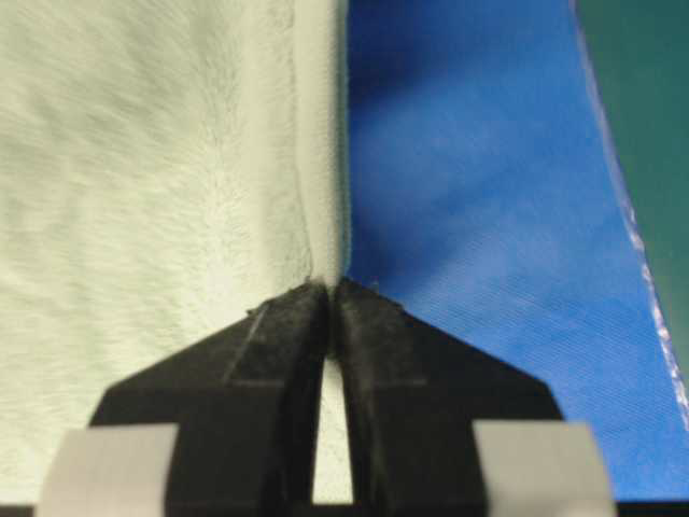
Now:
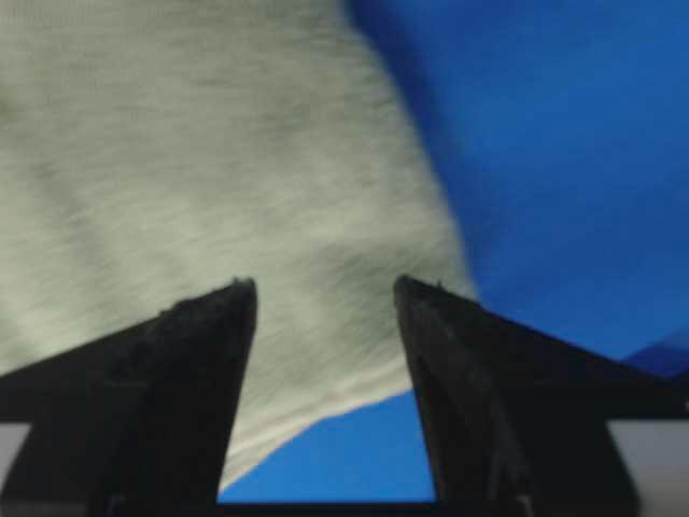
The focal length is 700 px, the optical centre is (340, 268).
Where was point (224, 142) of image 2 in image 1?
out of view
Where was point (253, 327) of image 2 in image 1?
on the gripper
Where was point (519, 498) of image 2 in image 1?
on the gripper
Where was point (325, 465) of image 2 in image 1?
out of view
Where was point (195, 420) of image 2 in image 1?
on the gripper
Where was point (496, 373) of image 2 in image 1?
on the gripper
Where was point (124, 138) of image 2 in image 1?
out of view
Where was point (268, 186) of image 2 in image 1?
out of view
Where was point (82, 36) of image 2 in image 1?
out of view
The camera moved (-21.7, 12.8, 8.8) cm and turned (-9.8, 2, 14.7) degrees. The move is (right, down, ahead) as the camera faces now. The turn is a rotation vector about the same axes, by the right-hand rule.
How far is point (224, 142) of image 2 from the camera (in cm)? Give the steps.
Match in image 1: out of view, so can't triangulate
Depth ≈ 20.2 cm
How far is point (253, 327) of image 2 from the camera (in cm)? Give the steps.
Match in image 1: it moves with the camera, so can't triangulate
Depth ≈ 14.8 cm
